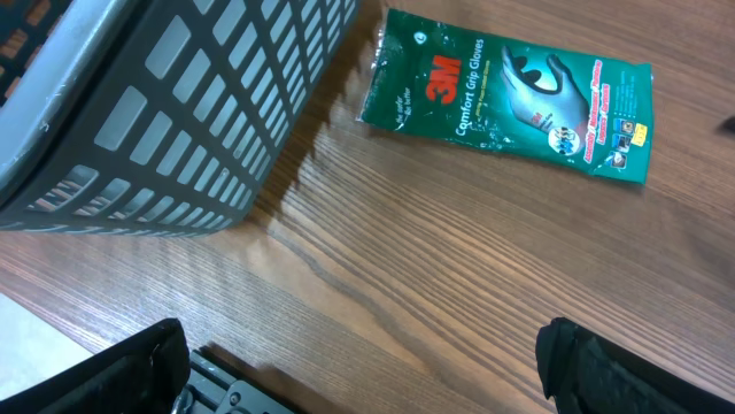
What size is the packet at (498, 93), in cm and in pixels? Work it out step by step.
Actual size: about 29.3 cm
Edge pixels: (373, 66), (652, 127)
Size in pixels = sqrt((652 - 373)^2 + (127 - 66)^2) = 286 px
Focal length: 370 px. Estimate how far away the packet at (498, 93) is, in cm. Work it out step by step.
Distance from the camera = focal length * actual size / size in pixels = 370 * 29.3 / 286 = 37.9 cm
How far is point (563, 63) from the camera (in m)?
0.390
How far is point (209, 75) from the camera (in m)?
0.194
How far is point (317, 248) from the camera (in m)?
0.376
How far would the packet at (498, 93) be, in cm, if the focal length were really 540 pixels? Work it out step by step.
Distance from the camera = focal length * actual size / size in pixels = 540 * 29.3 / 286 = 55.3 cm
